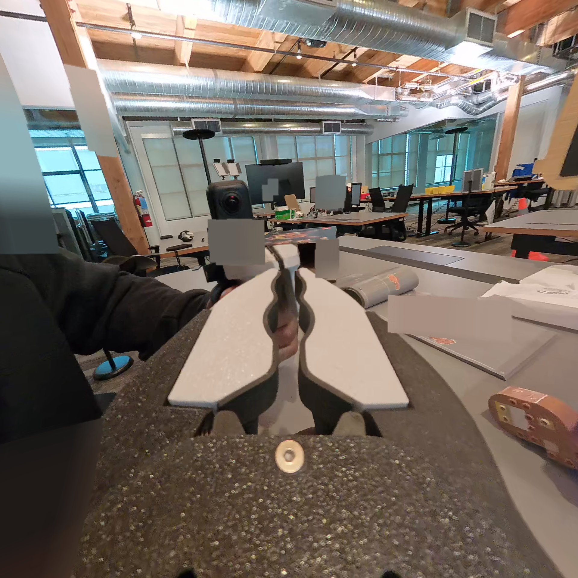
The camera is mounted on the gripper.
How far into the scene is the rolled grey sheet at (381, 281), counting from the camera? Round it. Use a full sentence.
From the look of it, the rolled grey sheet at (381, 281) is 0.4 m from the camera.
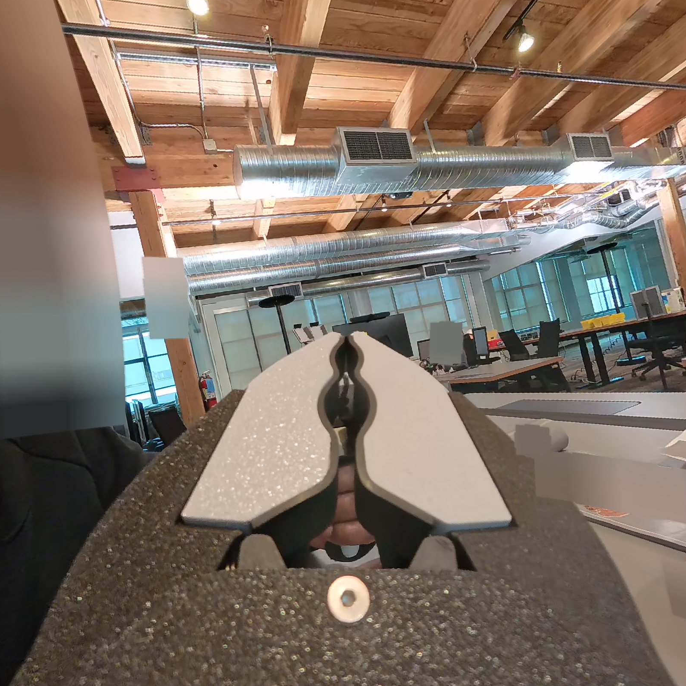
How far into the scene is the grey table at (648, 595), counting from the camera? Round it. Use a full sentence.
From the look of it, the grey table at (648, 595) is 0.2 m from the camera.
